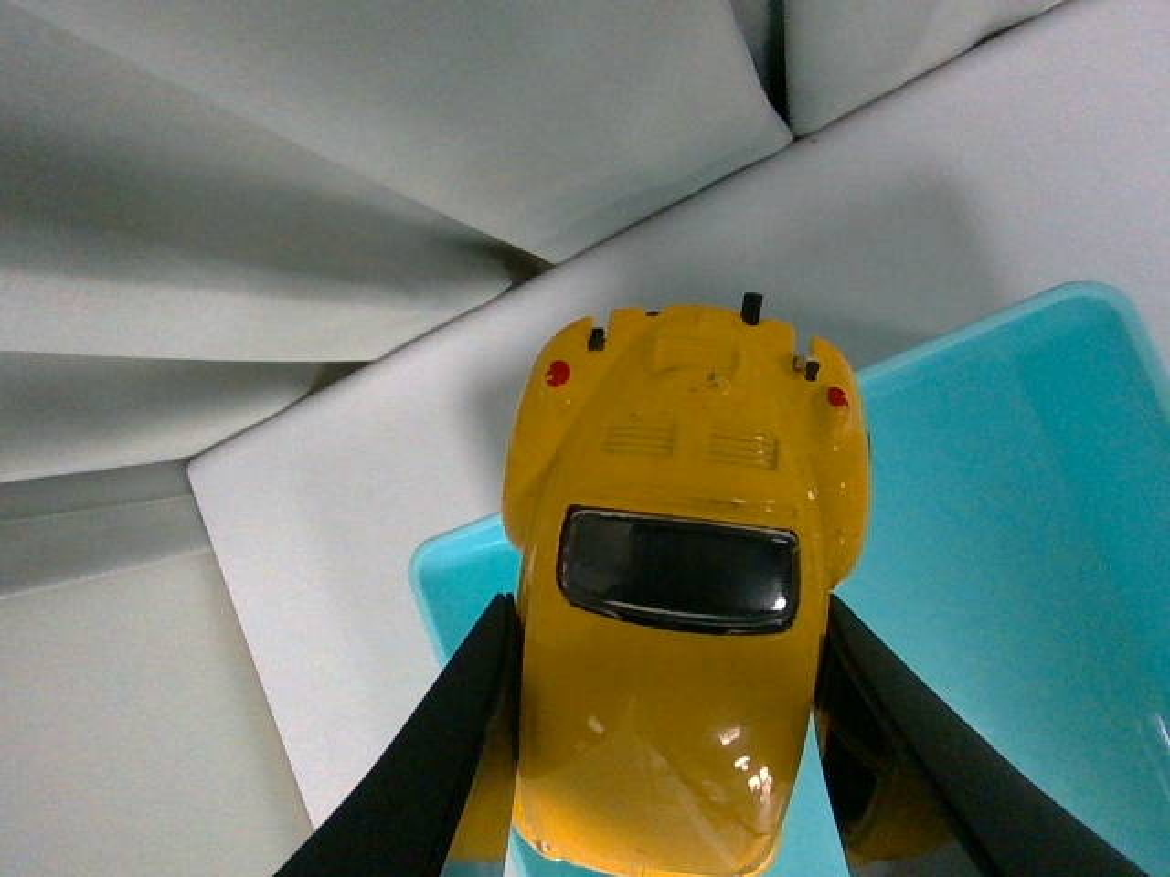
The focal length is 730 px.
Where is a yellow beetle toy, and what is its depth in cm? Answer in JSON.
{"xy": [680, 605], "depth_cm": 8.1}
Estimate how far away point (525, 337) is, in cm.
35.8
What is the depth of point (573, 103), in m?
0.176
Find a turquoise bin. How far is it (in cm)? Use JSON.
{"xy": [988, 530], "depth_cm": 29.2}
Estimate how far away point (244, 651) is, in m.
0.472
